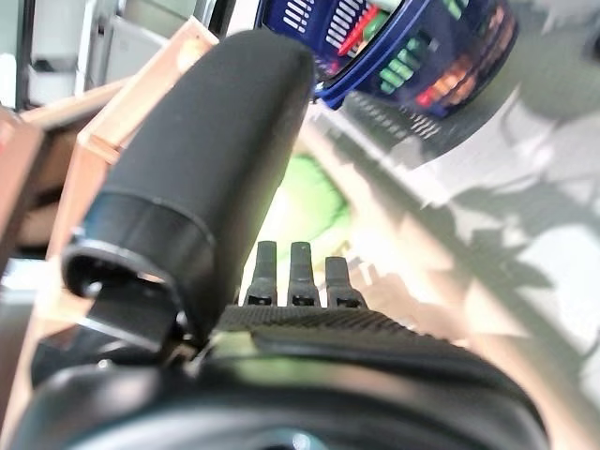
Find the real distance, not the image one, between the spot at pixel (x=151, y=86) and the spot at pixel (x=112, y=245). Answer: They're about 683 millimetres apart.
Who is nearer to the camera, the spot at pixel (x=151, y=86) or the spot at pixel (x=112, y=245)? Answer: The spot at pixel (x=112, y=245), it seems.
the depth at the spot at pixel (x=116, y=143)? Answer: Close to 654 millimetres.
